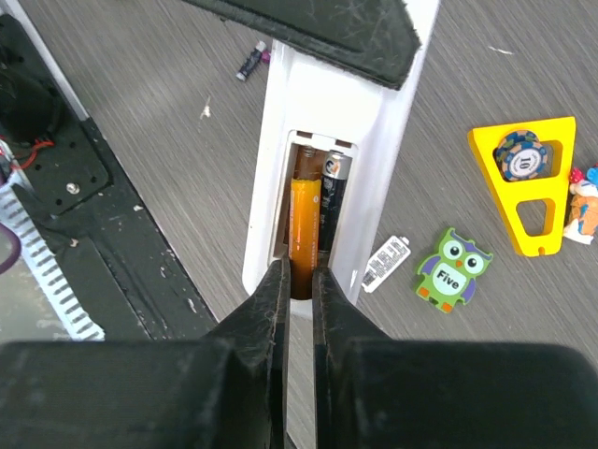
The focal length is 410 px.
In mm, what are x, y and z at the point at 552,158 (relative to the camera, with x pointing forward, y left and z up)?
(377, -243, 63)

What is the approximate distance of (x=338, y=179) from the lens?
14.1 cm

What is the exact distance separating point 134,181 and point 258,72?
16.2 centimetres

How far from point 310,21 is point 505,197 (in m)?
0.317

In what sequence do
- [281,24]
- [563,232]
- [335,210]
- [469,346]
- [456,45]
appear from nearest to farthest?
[469,346] → [281,24] → [335,210] → [563,232] → [456,45]

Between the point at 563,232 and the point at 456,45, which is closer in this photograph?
the point at 563,232

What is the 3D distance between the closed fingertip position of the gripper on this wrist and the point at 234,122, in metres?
0.281

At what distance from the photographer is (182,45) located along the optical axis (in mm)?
402

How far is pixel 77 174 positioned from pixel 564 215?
0.463 meters

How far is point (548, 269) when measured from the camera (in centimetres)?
37.7

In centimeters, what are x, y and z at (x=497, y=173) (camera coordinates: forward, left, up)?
(36.6, -18.3, 4.7)

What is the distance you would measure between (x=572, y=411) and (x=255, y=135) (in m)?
0.384

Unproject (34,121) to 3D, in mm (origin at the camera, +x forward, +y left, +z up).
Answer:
(363, 235, 92)

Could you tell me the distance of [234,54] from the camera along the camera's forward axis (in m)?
0.399

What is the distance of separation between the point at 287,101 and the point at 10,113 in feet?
0.977

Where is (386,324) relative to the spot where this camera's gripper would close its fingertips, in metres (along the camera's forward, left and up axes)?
(0.233, -0.082, -0.078)

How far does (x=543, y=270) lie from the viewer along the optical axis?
0.377 m

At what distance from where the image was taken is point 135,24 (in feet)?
1.329

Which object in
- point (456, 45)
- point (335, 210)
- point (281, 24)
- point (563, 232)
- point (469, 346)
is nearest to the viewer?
point (469, 346)

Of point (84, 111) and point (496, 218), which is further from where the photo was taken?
point (84, 111)

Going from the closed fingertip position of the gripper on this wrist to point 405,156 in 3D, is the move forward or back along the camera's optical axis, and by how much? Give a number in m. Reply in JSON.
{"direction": "forward", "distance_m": 0.237}

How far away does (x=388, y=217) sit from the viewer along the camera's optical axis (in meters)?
0.386

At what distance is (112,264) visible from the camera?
1.301ft

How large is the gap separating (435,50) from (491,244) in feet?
0.641

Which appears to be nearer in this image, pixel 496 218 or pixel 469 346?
pixel 469 346

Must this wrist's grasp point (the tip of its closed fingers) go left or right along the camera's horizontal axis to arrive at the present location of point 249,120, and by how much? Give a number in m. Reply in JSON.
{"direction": "left", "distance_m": 0.049}

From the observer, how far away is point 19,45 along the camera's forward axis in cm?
40.3
